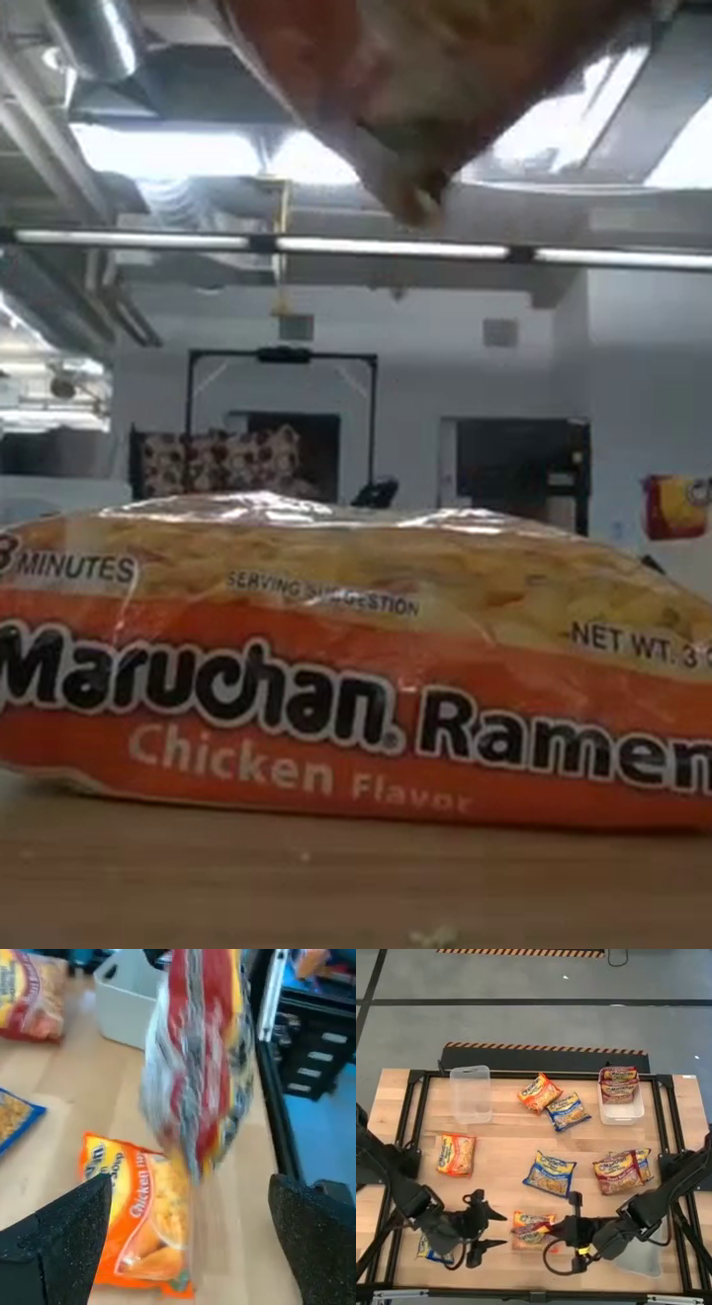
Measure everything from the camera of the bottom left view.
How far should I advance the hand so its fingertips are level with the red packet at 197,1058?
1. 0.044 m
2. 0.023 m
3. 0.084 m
1.
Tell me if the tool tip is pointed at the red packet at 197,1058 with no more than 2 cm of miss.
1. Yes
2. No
2.
